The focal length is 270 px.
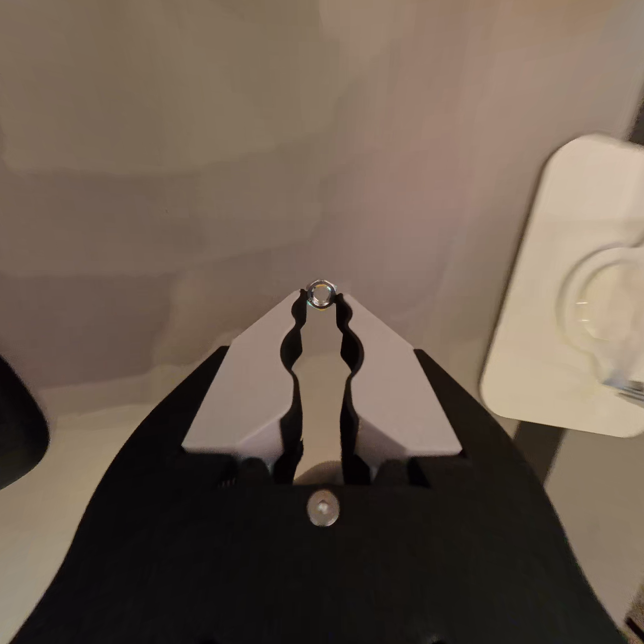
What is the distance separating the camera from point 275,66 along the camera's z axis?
0.19m

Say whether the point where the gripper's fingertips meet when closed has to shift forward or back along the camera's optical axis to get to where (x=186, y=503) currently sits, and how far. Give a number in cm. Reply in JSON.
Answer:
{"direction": "back", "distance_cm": 10.2}

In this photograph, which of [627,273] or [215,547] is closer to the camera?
[215,547]

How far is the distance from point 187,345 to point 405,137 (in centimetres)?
23.2

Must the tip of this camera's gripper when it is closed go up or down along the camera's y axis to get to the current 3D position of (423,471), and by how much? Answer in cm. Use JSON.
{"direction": "down", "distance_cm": 4.8}

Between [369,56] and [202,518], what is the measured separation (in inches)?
10.63

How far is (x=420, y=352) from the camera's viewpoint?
0.09m

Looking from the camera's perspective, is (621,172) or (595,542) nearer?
(621,172)

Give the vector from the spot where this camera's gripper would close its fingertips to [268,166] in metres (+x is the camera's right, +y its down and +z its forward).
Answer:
(-0.040, -0.100, 0.048)

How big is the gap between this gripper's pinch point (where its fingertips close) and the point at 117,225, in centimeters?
17.0

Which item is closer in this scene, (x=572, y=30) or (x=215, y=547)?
(x=215, y=547)

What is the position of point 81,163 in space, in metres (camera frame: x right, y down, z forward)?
(-0.173, -0.113, 0.194)

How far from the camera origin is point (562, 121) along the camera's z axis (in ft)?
0.67

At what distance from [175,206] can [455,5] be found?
9.55 inches

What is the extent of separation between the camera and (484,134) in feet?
0.67

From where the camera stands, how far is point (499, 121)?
202 mm

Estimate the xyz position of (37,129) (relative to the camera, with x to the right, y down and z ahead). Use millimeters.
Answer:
(-199, -134, 189)

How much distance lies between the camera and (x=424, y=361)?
89 mm

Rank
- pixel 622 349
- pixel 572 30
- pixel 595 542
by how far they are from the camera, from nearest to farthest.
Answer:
pixel 572 30, pixel 622 349, pixel 595 542

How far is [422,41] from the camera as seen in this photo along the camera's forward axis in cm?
19.1

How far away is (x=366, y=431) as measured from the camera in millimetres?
69

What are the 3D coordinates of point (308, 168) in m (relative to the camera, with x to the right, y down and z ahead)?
(-0.010, -0.115, 0.201)

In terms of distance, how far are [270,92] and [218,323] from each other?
0.568 feet

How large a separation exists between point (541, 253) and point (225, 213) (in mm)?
250

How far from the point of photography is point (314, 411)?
23.1 cm

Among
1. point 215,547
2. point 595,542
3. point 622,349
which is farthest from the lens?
point 595,542

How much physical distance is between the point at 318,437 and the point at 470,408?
184mm
